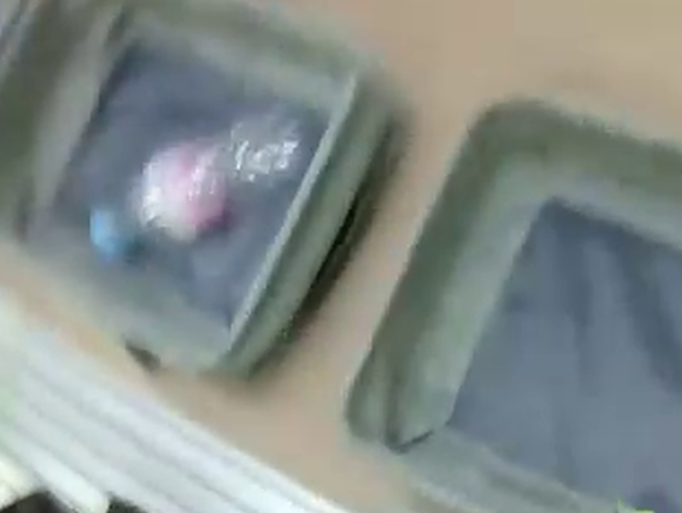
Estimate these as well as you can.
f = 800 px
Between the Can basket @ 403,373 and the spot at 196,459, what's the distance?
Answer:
295 mm.
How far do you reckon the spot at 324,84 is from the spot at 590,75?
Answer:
182 mm.
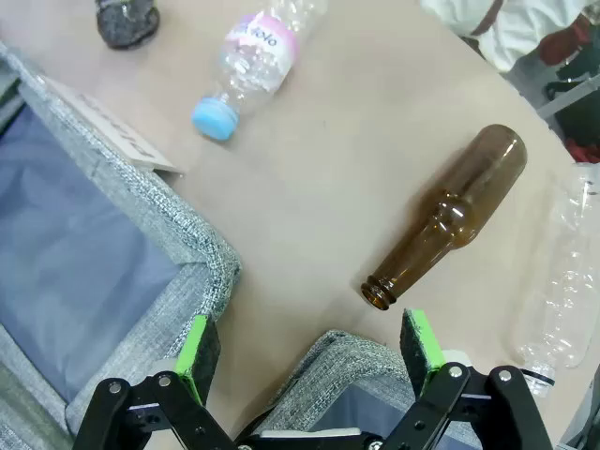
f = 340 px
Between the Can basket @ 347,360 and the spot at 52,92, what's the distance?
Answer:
222 mm.
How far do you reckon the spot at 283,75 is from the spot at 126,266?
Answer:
193 mm.
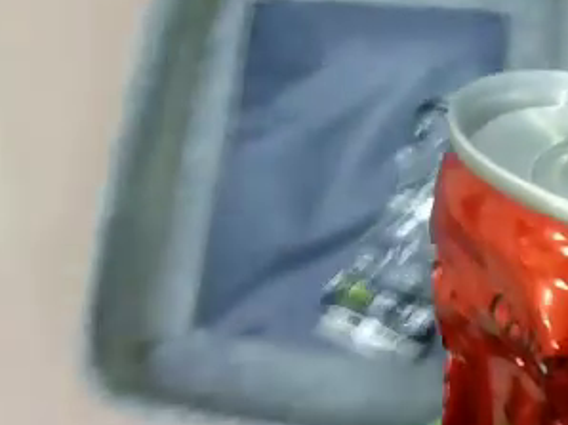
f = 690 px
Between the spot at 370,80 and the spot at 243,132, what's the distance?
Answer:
81 mm.
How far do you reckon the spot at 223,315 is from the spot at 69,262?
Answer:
107 mm.
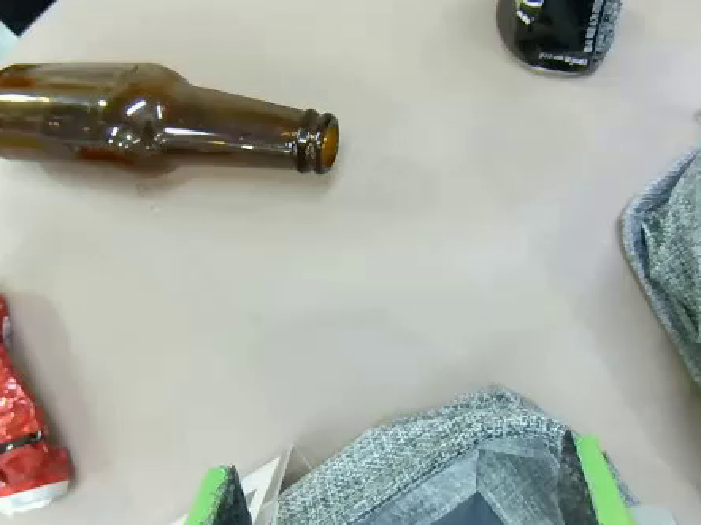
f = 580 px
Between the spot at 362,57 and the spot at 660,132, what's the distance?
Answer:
145 mm.
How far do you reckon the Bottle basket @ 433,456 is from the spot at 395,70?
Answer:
179 mm.
